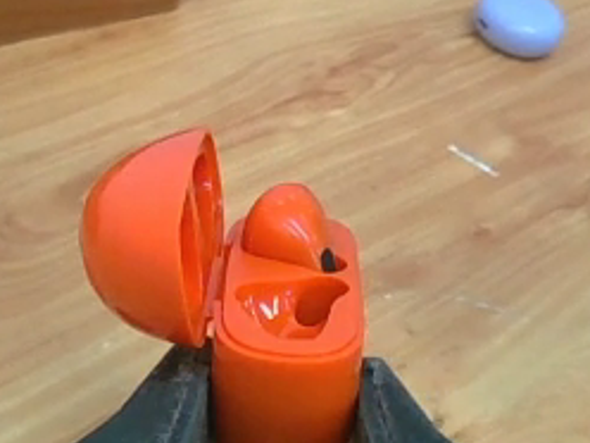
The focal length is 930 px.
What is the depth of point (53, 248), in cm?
33.8
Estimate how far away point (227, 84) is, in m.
0.43
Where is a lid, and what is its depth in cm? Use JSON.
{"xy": [155, 217], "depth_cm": 11.7}
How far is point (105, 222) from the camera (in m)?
0.12
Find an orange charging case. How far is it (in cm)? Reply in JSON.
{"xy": [281, 325], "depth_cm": 12.3}
